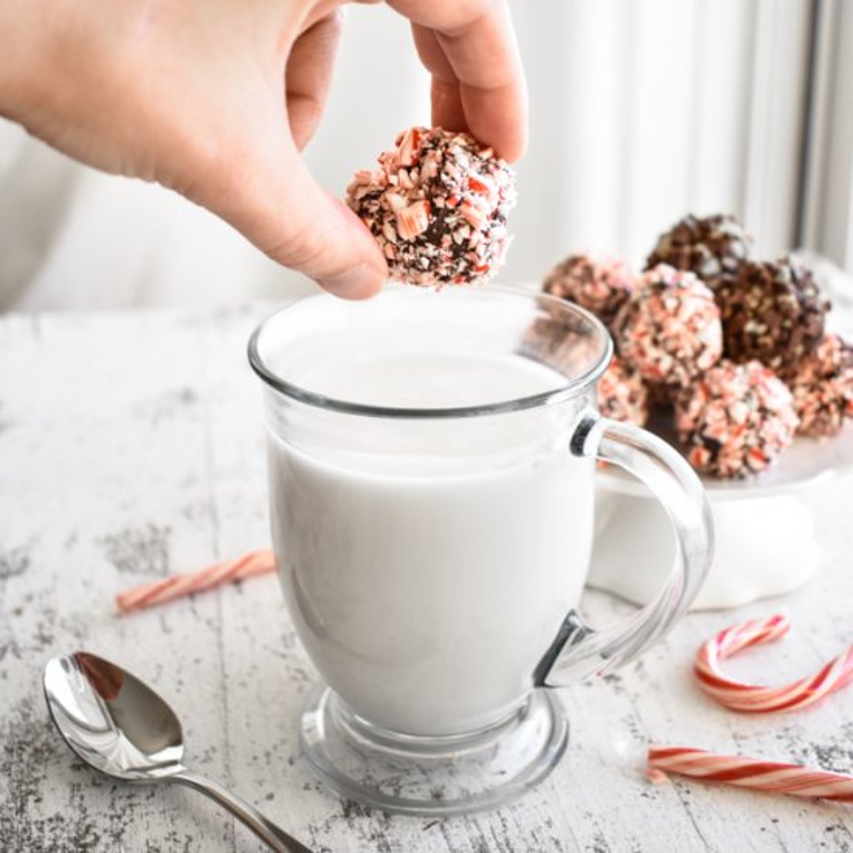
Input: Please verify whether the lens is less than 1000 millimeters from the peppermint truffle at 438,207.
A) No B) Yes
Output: B
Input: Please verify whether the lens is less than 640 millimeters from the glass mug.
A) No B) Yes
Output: B
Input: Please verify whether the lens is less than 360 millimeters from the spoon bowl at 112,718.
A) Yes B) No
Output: B
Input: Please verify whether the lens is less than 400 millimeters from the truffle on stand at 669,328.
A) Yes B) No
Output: B
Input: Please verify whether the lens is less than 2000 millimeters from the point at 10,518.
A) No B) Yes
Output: B
